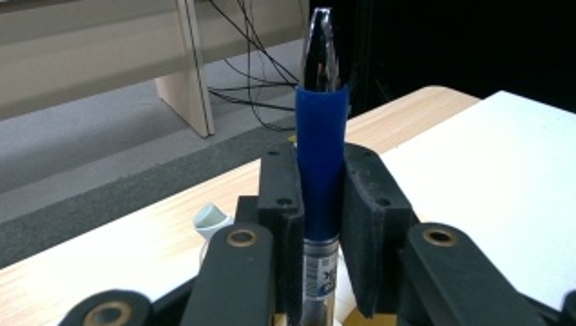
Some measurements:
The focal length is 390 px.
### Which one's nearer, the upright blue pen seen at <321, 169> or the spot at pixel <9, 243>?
That would be the upright blue pen seen at <321, 169>.

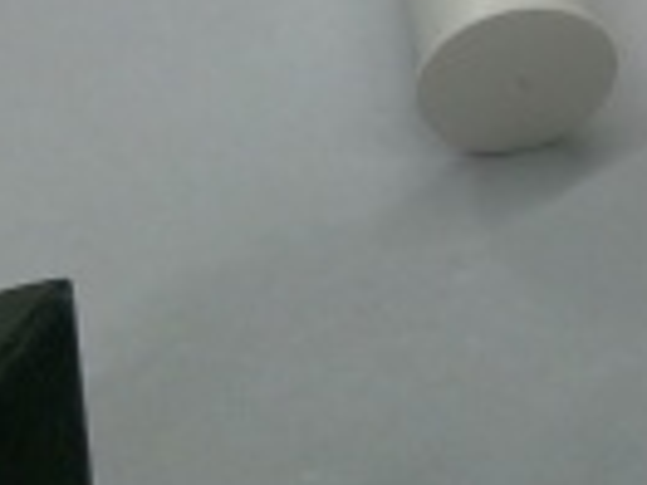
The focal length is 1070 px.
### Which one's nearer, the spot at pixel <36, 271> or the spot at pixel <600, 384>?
That would be the spot at pixel <600, 384>.

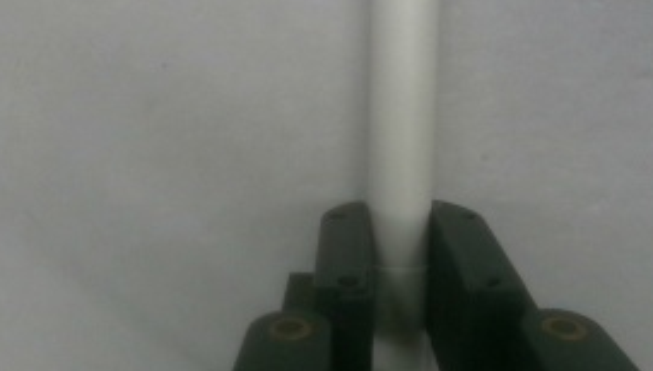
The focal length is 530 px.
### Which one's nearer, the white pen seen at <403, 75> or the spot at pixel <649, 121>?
That would be the white pen seen at <403, 75>.

